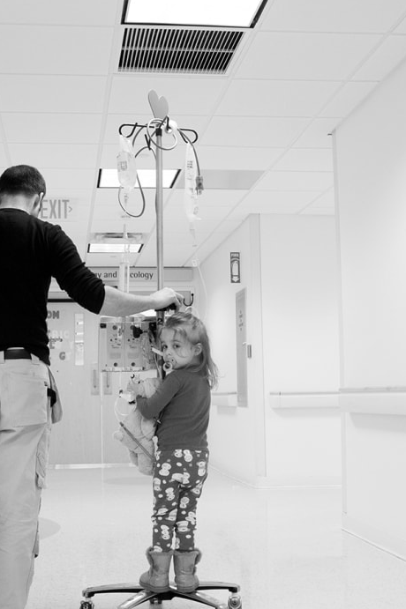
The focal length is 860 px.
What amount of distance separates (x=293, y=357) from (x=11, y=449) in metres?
5.60

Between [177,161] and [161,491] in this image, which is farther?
[177,161]

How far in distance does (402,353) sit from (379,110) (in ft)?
4.51

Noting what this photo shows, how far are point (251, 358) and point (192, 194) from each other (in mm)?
5225

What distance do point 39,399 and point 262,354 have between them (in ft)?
17.8

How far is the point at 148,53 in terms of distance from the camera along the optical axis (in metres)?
4.34

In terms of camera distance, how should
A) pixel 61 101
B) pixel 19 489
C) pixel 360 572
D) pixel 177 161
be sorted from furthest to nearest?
pixel 177 161
pixel 61 101
pixel 360 572
pixel 19 489

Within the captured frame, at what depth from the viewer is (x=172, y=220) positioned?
8.34m

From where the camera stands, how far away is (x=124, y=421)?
10.2 feet

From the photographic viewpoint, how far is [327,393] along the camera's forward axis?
808 cm

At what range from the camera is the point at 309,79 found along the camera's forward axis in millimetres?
4716

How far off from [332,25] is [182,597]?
261cm

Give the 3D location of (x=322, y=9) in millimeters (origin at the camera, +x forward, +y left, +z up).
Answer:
(3849, -533, 1319)

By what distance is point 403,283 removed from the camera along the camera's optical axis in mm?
4520

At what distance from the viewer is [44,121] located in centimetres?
532

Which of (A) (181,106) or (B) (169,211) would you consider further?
(B) (169,211)

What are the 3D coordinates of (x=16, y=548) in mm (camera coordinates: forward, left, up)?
(2714, 587, -768)

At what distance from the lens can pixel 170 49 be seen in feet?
14.2

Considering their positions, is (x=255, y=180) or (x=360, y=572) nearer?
(x=360, y=572)

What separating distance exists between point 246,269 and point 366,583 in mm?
4985

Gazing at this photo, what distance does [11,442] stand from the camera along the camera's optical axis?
109 inches

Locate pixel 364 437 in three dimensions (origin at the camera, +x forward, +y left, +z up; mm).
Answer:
(5075, -929, -769)

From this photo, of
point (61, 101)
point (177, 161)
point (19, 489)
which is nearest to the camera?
point (19, 489)
